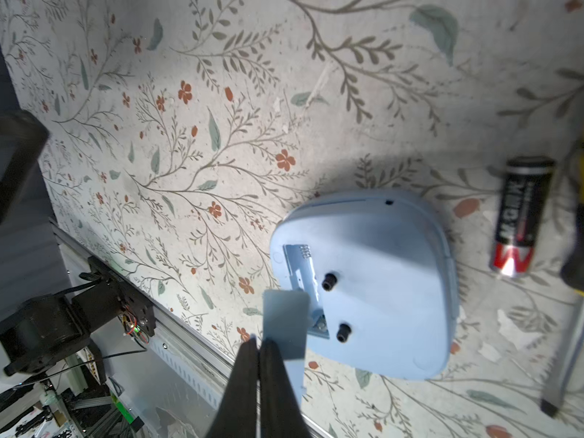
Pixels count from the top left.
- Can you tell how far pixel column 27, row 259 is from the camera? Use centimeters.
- Somewhere near 50.8 cm.
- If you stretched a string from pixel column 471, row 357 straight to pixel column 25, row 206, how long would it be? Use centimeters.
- roughly 77.0 cm
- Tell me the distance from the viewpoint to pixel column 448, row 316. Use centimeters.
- Pixel column 448, row 316 sits about 11.7 cm away.
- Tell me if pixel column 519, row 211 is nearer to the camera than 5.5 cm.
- No.
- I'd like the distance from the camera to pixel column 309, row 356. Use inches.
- About 8.9 in.
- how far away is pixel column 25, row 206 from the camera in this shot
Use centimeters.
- Approximately 47.3 cm.
